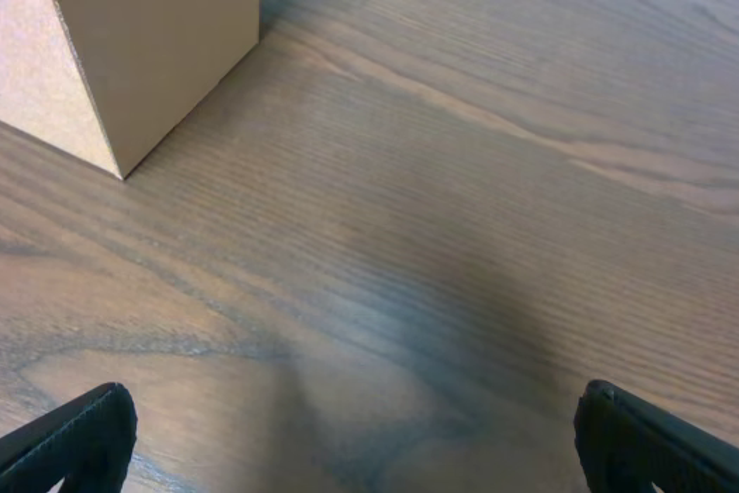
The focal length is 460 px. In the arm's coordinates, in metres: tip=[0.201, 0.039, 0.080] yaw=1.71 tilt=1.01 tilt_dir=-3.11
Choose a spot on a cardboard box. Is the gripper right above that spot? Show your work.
Cardboard box: pixel (90, 71)
Where the gripper would land: (310, 476)
Gap right in the image ≈ -0.098 m
Gap up in the image ≈ 0.131 m
Image right, in the arm's axes = (cos(yaw), sin(yaw)) = (cos(1.71), sin(1.71)) = (-0.139, 0.990)
Image up, in the arm's axes = (-sin(yaw), cos(yaw)) = (-0.990, -0.139)
Move = gap right * image right + gap up * image up = -0.098 * (-0.139, 0.990) + 0.131 * (-0.990, -0.139) = (-0.116, -0.115) m
New position = tip + move = (0.201, 0.039) + (-0.116, -0.115) = (0.085, -0.076) m
Length of the move = sqrt((-0.116)^2 + (-0.115)^2) = 0.163 m
Lined up (within 0.02 m)? 0.163 >= 0.02, so no
